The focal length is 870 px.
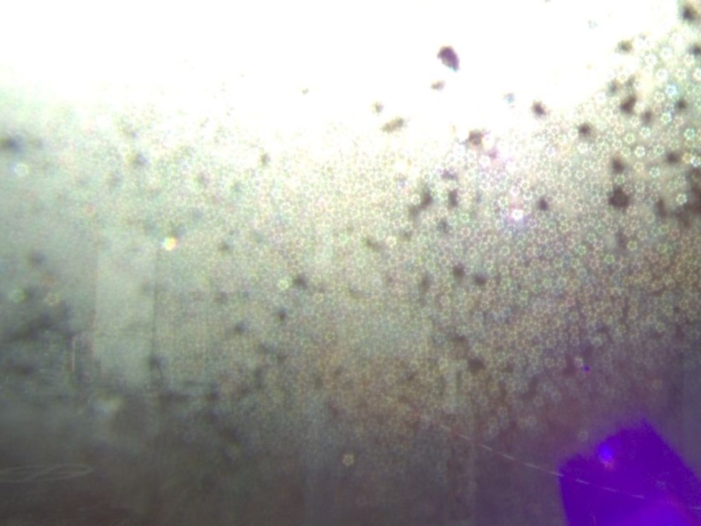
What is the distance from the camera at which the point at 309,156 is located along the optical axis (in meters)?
7.69

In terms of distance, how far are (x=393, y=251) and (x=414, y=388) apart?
2293mm

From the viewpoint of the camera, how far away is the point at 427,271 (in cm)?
983

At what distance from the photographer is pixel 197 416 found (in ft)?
21.7

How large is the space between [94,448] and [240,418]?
3396mm

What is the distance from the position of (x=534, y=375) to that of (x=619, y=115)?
9440 mm

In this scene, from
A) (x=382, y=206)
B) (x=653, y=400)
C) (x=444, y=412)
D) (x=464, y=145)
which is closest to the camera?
(x=444, y=412)

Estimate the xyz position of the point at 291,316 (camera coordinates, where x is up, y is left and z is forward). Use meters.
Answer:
(-0.43, 0.46, 7.60)

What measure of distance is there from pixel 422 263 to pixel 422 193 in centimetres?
76

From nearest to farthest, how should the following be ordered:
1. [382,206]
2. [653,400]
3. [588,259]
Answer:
[653,400]
[382,206]
[588,259]

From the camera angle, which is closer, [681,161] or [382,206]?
[382,206]

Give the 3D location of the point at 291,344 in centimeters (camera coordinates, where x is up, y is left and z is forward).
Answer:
(-66, 46, 760)

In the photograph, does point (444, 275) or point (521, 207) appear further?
point (521, 207)

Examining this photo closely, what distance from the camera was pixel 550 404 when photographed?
24.4ft

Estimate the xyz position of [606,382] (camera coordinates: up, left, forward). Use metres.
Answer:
(-1.07, -2.37, 7.85)

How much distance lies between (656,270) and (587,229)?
1.83 m

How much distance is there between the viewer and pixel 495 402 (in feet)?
23.5

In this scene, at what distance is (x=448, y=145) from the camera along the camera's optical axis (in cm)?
1808

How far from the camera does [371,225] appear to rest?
31.6 feet

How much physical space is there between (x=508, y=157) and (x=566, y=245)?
7.37 m

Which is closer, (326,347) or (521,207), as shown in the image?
(326,347)

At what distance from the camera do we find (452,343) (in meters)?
5.60

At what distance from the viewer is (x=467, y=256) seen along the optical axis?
1048 centimetres
